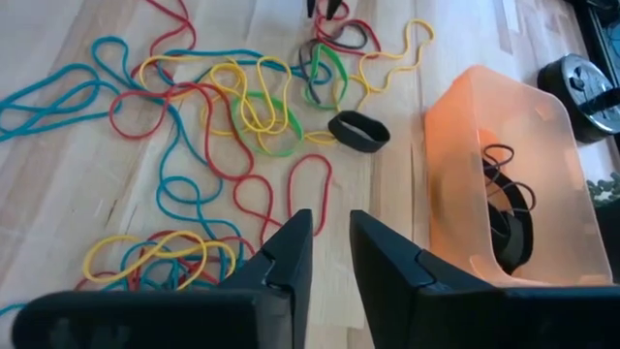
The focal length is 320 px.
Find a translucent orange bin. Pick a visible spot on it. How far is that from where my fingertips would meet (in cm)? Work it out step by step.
Where the fingertips would meet: at (339, 226), depth ≈ 10.9 cm
Translucent orange bin: at (491, 110), depth ≈ 32.6 cm
Forward = object depth − fingertip depth = 32.6 − 10.9 = 21.7 cm
Right of the fingertips ≈ 18.0 cm
Down from the fingertips ≈ -8.4 cm
Total distance = √(forward² + right² + down²) = √(21.7² + 18.0² + (-8.4)²) = 29.4 cm
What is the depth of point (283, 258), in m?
0.069
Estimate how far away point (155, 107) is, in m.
0.230
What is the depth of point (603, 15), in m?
0.549
